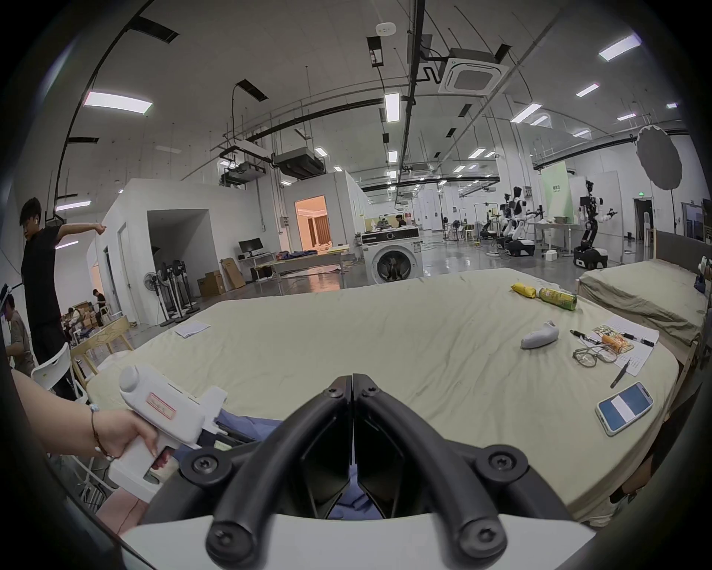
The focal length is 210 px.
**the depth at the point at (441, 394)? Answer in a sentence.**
The point at (441, 394) lies at roughly 0.342 m from the camera.

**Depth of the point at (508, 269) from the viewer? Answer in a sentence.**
In camera coordinates, the point at (508, 269) has a depth of 1.017 m.

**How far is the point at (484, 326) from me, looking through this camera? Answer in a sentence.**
The photo places the point at (484, 326) at a depth of 0.527 m.

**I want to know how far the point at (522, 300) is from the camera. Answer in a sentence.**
The point at (522, 300) appears at a camera distance of 0.614 m.

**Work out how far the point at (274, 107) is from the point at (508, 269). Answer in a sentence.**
A straight line from the point at (274, 107) to the point at (508, 269) would be 7.198 m long.

